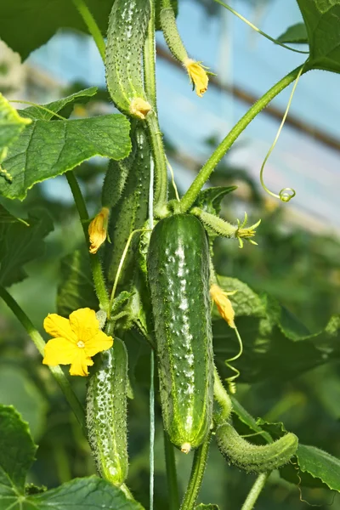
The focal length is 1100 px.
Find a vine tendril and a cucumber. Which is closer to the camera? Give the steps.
Vine tendril: at (286, 190), depth ≈ 66.1 cm
Cucumber: at (183, 326), depth ≈ 56.7 cm
Depths: 56.7 < 66.1
Closer: cucumber
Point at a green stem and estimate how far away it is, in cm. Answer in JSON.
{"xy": [233, 137], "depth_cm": 60.9}
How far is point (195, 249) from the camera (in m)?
0.58
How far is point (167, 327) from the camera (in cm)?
57.0
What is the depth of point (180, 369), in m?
0.56
